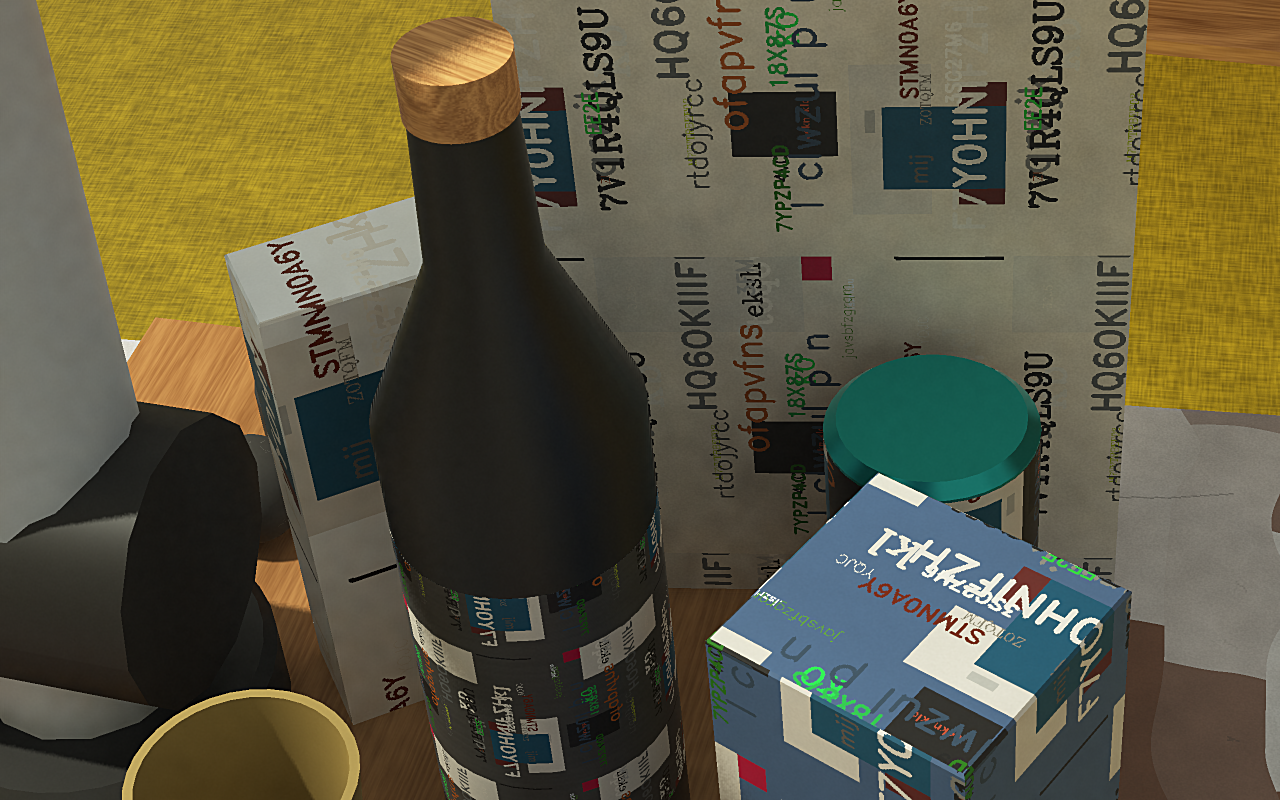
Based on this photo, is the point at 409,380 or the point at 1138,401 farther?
the point at 1138,401

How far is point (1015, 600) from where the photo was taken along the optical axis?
1.935ft

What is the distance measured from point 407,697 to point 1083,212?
0.920 feet

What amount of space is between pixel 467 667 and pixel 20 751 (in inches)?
7.36

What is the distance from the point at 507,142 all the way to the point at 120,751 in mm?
290

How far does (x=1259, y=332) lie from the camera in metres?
1.901

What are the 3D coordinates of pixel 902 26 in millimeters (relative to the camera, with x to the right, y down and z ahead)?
(75, -107, 722)

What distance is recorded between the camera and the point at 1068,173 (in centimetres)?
75.0

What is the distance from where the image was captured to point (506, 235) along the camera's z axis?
2.062 ft

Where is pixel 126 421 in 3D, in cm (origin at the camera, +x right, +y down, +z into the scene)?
(-15.5, 0.7, 76.0)

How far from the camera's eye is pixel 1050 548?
854 millimetres

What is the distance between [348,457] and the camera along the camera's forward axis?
77.7 cm

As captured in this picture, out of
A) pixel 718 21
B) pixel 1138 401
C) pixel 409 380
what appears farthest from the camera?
pixel 1138 401

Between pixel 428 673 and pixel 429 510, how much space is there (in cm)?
7.6

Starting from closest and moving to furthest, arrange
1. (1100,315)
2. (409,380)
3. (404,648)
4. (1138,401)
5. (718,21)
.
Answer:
(409,380), (718,21), (1100,315), (404,648), (1138,401)

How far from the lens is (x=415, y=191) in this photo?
0.629 metres

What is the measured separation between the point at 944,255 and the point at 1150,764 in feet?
0.592

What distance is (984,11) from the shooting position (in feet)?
2.348

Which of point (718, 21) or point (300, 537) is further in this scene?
point (300, 537)

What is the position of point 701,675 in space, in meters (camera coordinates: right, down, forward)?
(0.021, 0.094, 0.854)

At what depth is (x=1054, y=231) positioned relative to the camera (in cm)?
76.5

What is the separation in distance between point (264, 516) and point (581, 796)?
214mm

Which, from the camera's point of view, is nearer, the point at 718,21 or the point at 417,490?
the point at 417,490
